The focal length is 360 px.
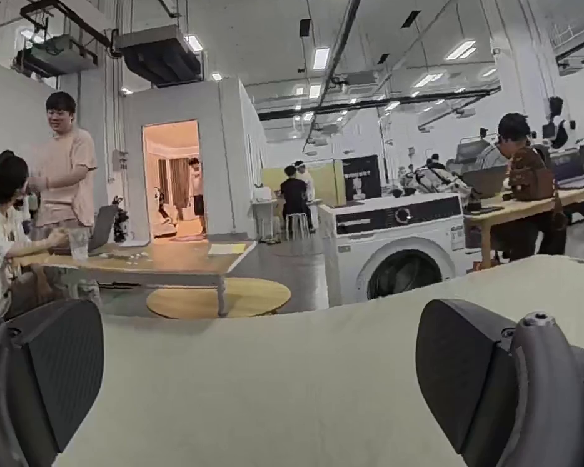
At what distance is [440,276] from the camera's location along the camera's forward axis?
155.6cm

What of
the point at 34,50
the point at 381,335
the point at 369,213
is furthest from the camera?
the point at 34,50

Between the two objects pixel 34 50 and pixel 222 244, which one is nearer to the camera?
pixel 222 244

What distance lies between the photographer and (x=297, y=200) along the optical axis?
6272 millimetres

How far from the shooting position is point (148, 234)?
615.1 cm

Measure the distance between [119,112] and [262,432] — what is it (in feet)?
21.41

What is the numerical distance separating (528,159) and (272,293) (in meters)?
1.50

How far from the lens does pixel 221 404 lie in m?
0.66

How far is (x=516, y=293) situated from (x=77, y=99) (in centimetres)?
664.1

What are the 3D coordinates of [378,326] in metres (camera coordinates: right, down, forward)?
(0.241, 0.268, 0.982)

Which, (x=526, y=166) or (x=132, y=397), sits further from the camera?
(x=526, y=166)

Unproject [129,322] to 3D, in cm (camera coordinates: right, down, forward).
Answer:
(-54.5, 33.2, 114.5)

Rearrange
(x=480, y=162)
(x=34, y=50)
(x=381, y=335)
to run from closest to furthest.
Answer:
(x=381, y=335), (x=480, y=162), (x=34, y=50)

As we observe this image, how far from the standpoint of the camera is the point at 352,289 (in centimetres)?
153.1

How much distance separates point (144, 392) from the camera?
2.278 ft

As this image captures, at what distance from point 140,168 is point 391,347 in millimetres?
6164

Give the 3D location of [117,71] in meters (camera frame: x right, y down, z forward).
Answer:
(-3.272, -2.898, 5.585)

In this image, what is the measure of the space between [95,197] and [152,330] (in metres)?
5.27

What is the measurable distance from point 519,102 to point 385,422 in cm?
664.8

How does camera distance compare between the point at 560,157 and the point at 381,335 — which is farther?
the point at 560,157

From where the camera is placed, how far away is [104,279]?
4.173 ft

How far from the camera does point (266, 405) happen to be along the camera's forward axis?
2.162 ft

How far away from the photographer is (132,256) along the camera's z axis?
1.43 meters
